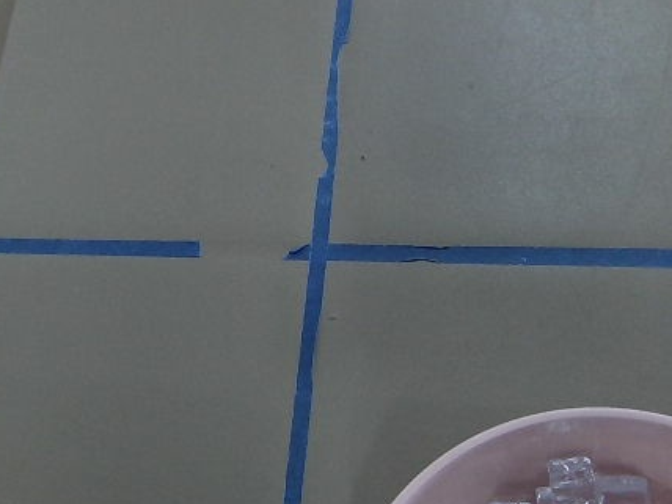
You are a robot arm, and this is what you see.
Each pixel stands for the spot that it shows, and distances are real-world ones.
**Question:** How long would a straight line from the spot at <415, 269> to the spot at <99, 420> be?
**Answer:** 199 mm

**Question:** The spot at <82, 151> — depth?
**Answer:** 471 mm

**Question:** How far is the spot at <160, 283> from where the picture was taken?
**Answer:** 432 mm

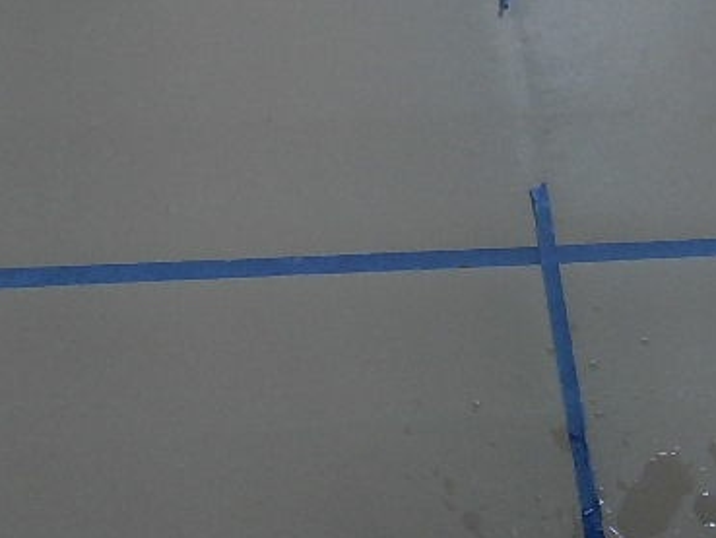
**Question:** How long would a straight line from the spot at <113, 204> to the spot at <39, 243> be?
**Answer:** 39 mm

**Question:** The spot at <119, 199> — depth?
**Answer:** 447 mm

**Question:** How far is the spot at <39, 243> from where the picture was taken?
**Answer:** 434 mm

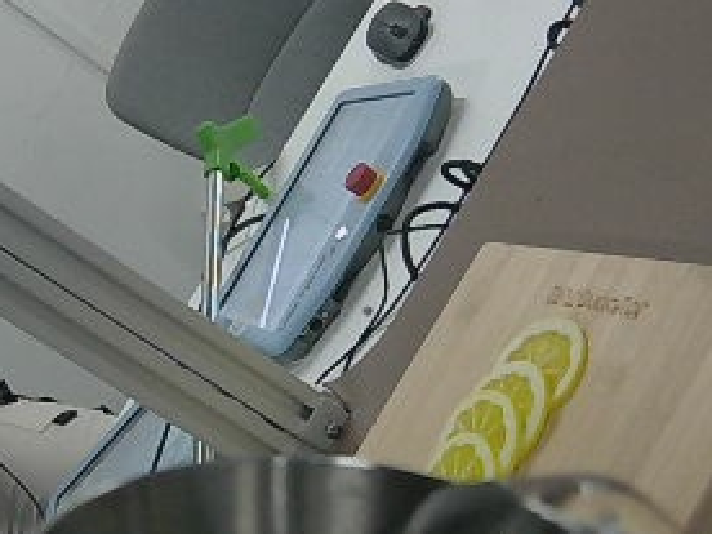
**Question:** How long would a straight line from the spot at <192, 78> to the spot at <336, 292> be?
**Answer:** 1090 mm

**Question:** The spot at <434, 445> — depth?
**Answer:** 603 mm

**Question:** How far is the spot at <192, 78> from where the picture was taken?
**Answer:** 2062 mm

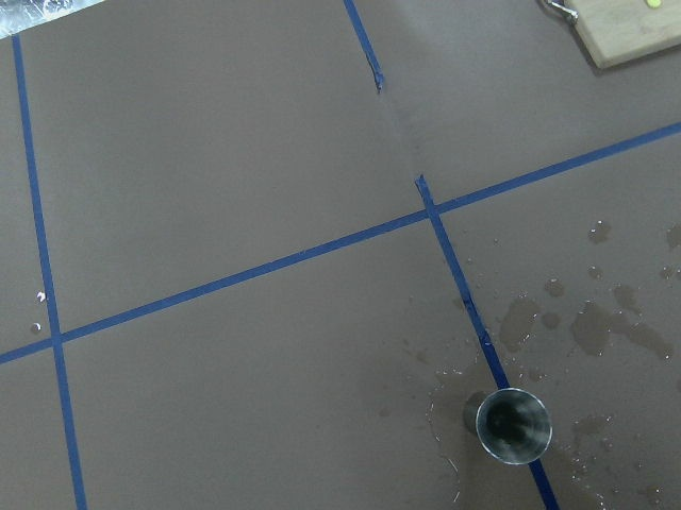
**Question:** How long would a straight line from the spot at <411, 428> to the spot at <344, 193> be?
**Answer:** 234 mm

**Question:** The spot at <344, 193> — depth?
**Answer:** 504 mm

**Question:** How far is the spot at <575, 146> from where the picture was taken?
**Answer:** 487 mm

